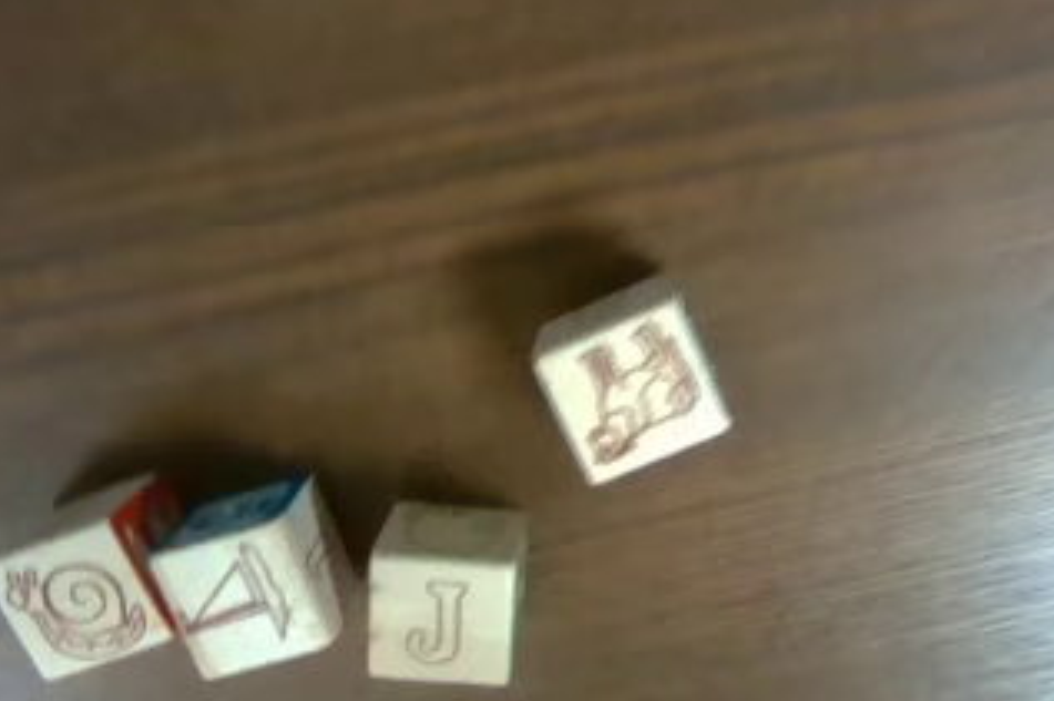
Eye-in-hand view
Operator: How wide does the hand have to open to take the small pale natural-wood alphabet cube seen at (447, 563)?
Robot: roughly 31 mm
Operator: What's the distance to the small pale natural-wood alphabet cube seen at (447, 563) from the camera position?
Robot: roughly 223 mm
